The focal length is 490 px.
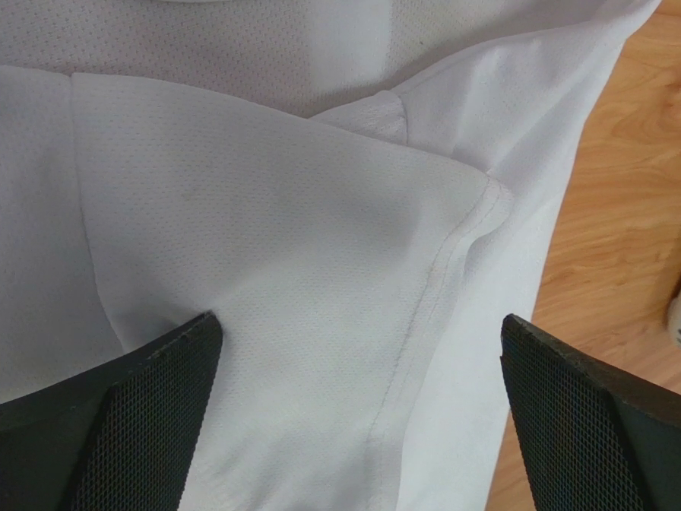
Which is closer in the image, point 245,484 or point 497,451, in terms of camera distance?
point 245,484

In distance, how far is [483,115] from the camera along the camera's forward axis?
0.17 m

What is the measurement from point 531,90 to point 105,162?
13.8 cm

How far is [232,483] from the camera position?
7.13 inches

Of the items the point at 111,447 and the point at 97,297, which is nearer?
the point at 111,447

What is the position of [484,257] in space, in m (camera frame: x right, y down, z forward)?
(0.061, 0.001, 0.205)

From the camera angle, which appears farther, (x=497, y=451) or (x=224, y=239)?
(x=497, y=451)

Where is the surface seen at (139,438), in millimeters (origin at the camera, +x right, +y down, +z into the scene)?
(-39, 35, 96)

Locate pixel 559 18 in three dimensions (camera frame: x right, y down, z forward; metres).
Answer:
(0.077, -0.083, 0.170)

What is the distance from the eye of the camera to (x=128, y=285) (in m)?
0.13

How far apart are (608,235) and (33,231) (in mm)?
271

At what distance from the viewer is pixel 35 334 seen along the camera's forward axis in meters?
0.12

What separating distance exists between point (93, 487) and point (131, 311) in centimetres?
6.1

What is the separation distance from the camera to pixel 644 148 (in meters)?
0.25

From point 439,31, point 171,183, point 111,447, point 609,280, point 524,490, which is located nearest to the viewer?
point 111,447

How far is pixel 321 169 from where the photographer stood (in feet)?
0.46

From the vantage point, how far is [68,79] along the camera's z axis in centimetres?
10.4

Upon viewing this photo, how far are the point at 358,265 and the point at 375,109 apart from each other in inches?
1.94

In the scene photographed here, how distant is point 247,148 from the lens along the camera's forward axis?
128 mm

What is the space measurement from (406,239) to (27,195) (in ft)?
0.35

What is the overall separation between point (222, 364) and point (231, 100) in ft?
0.26

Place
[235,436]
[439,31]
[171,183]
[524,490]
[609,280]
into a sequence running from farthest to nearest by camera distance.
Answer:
[524,490] → [609,280] → [235,436] → [439,31] → [171,183]

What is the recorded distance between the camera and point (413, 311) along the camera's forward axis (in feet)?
0.62
